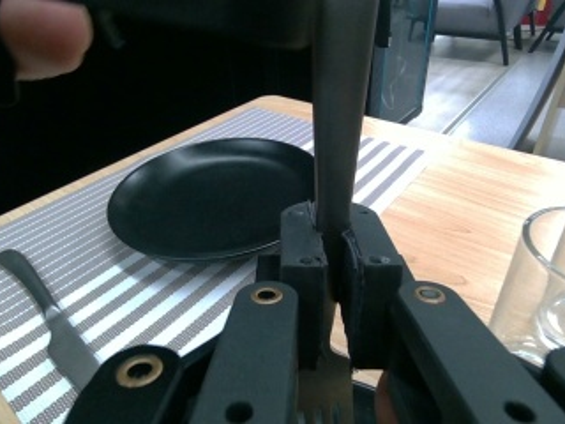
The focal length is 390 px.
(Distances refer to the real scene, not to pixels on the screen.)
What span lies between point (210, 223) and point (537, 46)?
150.77 inches

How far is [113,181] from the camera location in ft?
1.482

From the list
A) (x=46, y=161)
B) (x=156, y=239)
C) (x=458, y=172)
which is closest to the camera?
(x=156, y=239)

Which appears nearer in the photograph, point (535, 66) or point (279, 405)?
point (279, 405)

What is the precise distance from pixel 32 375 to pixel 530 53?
3.789 m

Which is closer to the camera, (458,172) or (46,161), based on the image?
(458,172)

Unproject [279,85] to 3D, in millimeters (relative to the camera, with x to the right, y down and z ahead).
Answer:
(-10, -521, 1580)

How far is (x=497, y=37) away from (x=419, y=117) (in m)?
1.299

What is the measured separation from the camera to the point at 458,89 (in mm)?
2486

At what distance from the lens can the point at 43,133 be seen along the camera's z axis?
1.033 metres

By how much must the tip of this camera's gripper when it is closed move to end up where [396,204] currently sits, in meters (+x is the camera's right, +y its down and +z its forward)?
(0.101, -0.014, 0.267)

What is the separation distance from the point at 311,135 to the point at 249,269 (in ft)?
0.850

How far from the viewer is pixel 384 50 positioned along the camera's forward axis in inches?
57.64

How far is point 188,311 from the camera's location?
28.7 centimetres

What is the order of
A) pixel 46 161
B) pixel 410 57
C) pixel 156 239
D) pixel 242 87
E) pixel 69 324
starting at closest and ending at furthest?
1. pixel 69 324
2. pixel 156 239
3. pixel 46 161
4. pixel 242 87
5. pixel 410 57

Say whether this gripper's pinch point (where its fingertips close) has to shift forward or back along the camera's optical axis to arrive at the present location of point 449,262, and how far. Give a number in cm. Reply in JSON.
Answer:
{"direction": "forward", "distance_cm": 19.8}

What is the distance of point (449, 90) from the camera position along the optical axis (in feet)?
8.122

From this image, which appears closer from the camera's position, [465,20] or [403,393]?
[403,393]

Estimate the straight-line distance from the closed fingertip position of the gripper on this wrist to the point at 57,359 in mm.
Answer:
237

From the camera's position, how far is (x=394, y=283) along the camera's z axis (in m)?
0.070

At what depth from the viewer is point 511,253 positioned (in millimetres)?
312

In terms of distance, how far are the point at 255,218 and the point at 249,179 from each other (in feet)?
0.231

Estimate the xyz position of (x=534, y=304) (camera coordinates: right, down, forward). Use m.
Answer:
(0.110, 0.040, 0.163)

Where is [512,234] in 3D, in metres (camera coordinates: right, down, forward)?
(0.204, 0.020, 0.332)

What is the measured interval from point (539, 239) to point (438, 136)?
1.102ft

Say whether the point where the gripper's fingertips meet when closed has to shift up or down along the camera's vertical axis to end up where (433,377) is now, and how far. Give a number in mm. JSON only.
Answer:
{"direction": "down", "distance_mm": 16}

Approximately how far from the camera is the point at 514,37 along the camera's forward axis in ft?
10.340
